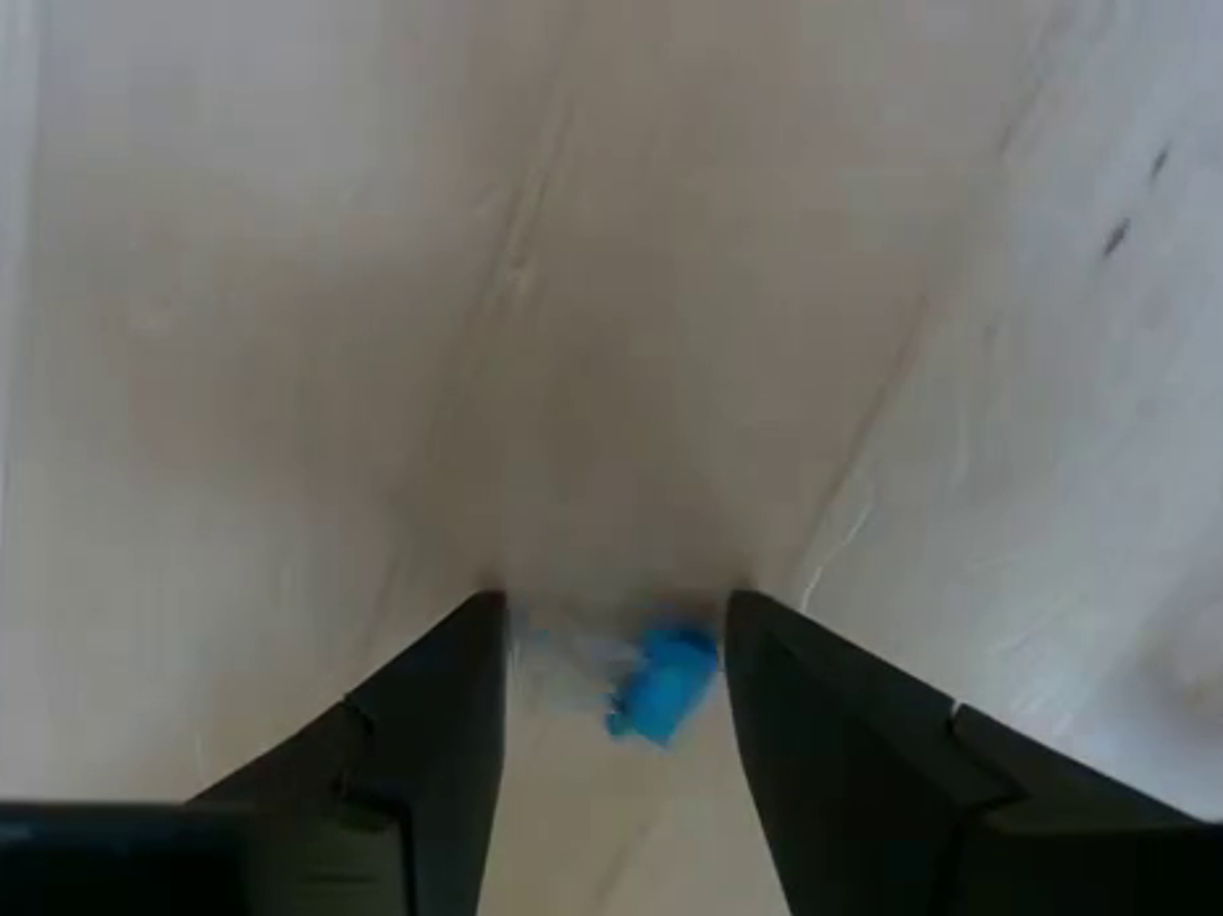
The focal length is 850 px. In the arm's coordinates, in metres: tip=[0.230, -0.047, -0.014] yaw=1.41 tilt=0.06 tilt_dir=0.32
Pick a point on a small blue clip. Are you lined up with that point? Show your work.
Small blue clip: at (662, 686)
Going straight down, the gripper lands at: (589, 611)
Error right in the image ≈ 0.011 m
Error up in the image ≈ -0.010 m
Image right, in the arm's axes = (cos(yaw), sin(yaw)) = (cos(1.41), sin(1.41)) = (0.160, 0.987)
Image up, in the arm's axes = (-sin(yaw), cos(yaw)) = (-0.987, 0.160)
Move = error right × image right + error up × image up = 0.011 × (0.160, 0.987) + (-0.010) × (-0.987, 0.160) = (0.012, 0.009) m
Goal = tip + move = (0.230, -0.047) + (0.012, 0.009) = (0.242, -0.038) m
Distance to move = √(0.012² + 0.009²) = 0.015 m
Lined up (within 0.02 m)? 0.015 < 0.02, so yes
